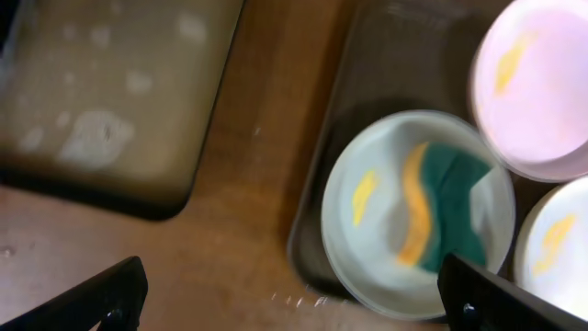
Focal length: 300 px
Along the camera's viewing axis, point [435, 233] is 28.6 cm out.
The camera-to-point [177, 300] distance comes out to 26.2 cm.
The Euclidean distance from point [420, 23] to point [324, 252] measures 24.7 cm.
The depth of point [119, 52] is 25.8 cm.
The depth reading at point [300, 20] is 28.5 cm.
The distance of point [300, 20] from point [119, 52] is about 16.6 cm.
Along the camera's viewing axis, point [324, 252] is 28.1 cm out.
